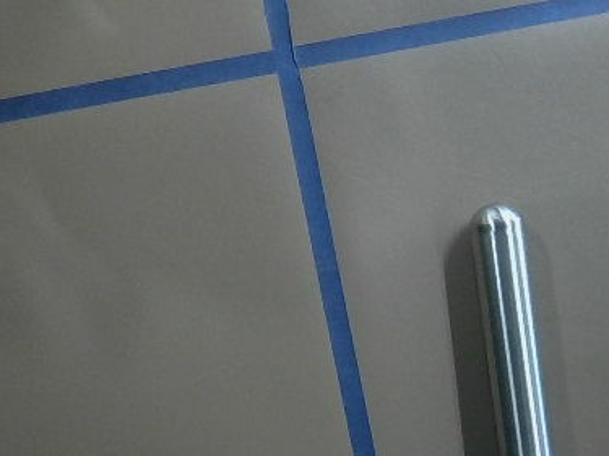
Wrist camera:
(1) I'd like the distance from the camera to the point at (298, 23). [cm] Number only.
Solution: 33.6
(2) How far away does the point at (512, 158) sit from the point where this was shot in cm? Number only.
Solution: 33.2
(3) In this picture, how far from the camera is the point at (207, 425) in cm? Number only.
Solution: 33.5
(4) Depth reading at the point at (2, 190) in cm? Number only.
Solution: 33.9
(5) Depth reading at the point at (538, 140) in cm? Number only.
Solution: 33.2
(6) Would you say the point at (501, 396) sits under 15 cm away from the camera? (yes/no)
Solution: no
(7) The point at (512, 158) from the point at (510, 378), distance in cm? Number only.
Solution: 9.8
